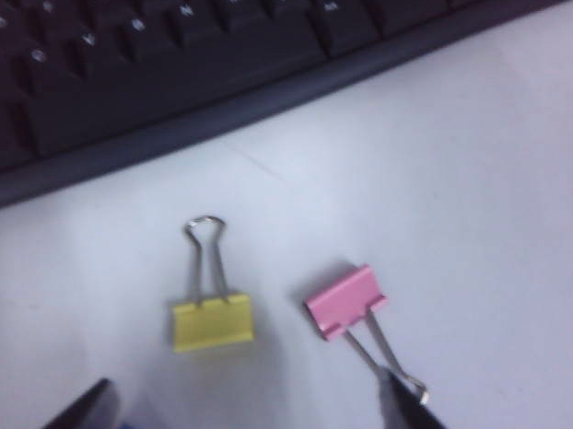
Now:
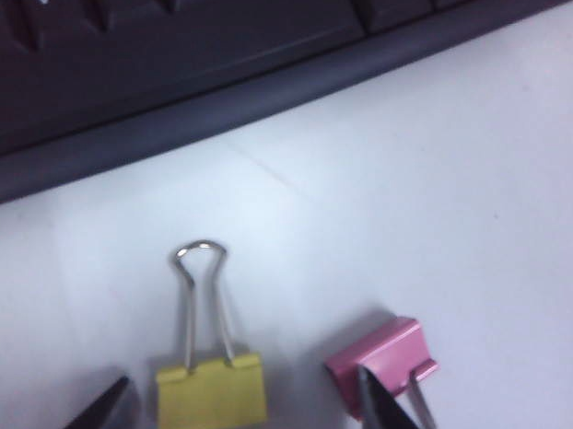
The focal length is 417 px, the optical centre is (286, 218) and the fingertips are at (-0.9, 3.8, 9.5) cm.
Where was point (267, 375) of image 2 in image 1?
[254, 308]
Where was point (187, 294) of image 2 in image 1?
[195, 254]
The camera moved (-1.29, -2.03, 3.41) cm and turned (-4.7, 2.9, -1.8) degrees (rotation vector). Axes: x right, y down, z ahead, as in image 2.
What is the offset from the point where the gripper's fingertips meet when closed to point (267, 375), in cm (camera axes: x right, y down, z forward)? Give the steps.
Same point in image 1: (254, 308)
Lens distortion: small
Corrected for the turn = (254, 308) rotated by (4.7, -2.9, 1.8) degrees = (231, 272)
Disparity in y = 272 - 375 = -103 px
Pixels from centre = 272 - 218 = 54 px
Depth = (focal length * move down - pixels from centre * move ahead) / disparity = (417 * (-2.03) - 54 * 3.41) / (-103) = (-846.51 - 184.14) / (-103) = -1030.65 / (-103) = 10.0 cm
Right of the camera = (x - centre x) * depth / focal length = (267 - 286) * 10.0 / 417 = -0.5 cm
Down from the camera = (y - centre y) * depth / focal length = (375 - 218) * 10.0 / 417 = 3.8 cm
Offset = (right, down, depth) - fingertips = (-0.5, 3.8, 10.0) - (-0.9, 3.8, 9.5) = (0.4, 0.0, 0.5) cm
If I closed now, would that point be between the fingertips? yes
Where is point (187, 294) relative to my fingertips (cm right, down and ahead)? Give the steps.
Same point in image 1: (195, 254)
Lens distortion: small
Corrected for the turn = (195, 254) rotated by (4.7, -2.9, 1.8) degrees = (172, 217)
Disparity in y = 217 - 294 = -77 px
Pixels from centre = 217 - 218 = -1 px
Depth = (focal length * move down - pixels from centre * move ahead) / disparity = (417 * (-2.03) - (-1) * 3.41) / (-77) = (-846.51 - (-3.41)) / (-77) = -843.1 / (-77) = 10.9 cm
Right of the camera = (x - centre x) * depth / focal length = (187 - 286) * 10.9 / 417 = -2.6 cm
Down from the camera = (y - centre y) * depth / focal length = (294 - 218) * 10.9 / 417 = 2.0 cm
Offset = (right, down, depth) - fingertips = (-2.6, 2.0, 10.9) - (-0.9, 3.8, 9.5) = (-1.7, -1.8, 1.4) cm
If I closed now, would that point be between the fingertips? no
